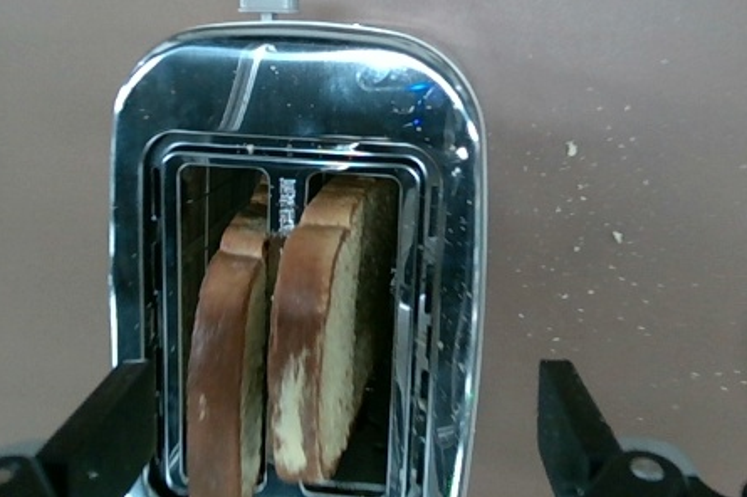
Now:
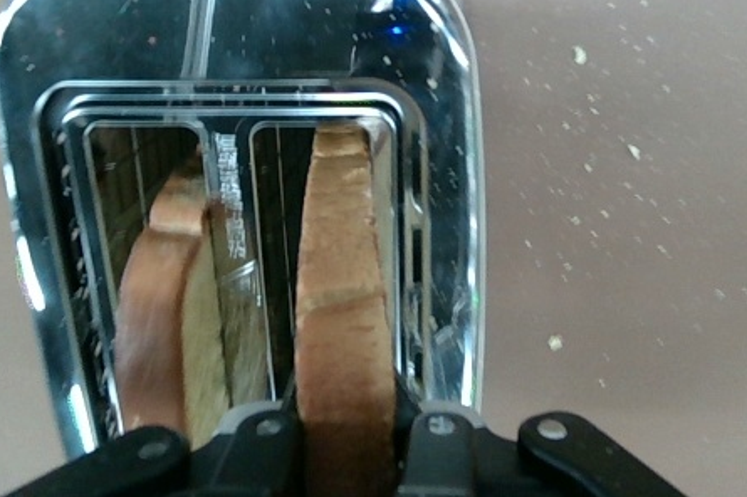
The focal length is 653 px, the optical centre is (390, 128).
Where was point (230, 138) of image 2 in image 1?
[291, 182]
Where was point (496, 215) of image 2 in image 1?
[493, 286]
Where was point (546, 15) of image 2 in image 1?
[544, 114]
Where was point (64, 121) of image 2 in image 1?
[163, 161]
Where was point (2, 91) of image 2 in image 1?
[121, 134]
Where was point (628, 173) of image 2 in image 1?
[612, 256]
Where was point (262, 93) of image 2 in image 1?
[320, 148]
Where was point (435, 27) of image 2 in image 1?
[456, 107]
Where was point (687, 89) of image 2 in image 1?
[664, 184]
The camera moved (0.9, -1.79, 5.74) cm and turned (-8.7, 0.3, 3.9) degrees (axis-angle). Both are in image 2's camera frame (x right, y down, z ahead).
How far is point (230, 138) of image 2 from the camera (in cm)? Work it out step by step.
Match in image 1: (291, 182)
Lens distortion: small
Without the rotation = (291, 182) rotated by (8.7, -0.3, -3.9) degrees = (288, 89)
Shift in x = 288 − 230 = 58 px
Pixels from centre = 288 − 390 = -102 px
Depth = (focal length × move right − pixels from centre × move ahead) / shift = (653 × 0.9 − (-102) × 5.74) / 58 = (587.7 − (-585.48)) / 58 = 1173.18 / 58 = 20.2 cm
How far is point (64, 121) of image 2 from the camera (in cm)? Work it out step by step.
Match in image 1: (163, 161)
Lens distortion: small
Without the rotation = (163, 161) rotated by (8.7, -0.3, -3.9) degrees = (158, 77)
Shift in x = 158 − 64 = 94 px
Pixels from centre = 158 − 390 = -232 px
Depth = (focal length × move right − pixels from centre × move ahead) / shift = (653 × 0.9 − (-232) × 5.74) / 94 = (587.7 − (-1331.68)) / 94 = 1919.38 / 94 = 20.4 cm
